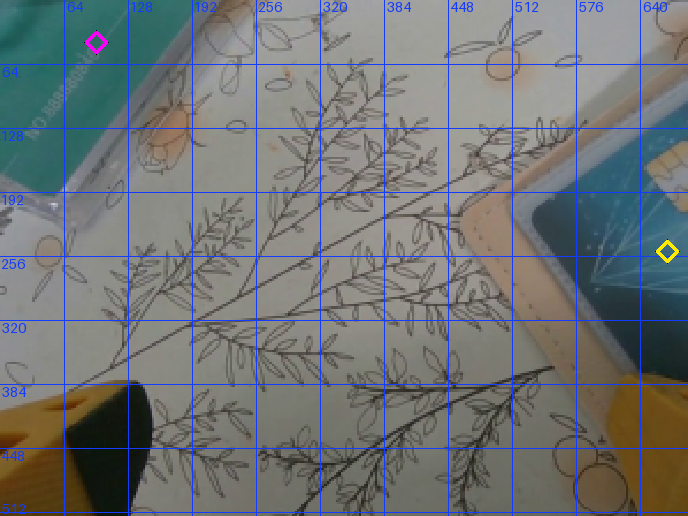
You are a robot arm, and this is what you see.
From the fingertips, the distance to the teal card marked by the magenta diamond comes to 0.108 metres.
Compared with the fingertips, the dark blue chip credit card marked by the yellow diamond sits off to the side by 0.056 metres to the right.
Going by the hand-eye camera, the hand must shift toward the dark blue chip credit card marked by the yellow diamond up.
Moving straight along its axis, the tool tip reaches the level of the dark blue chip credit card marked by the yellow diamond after 0.013 metres.
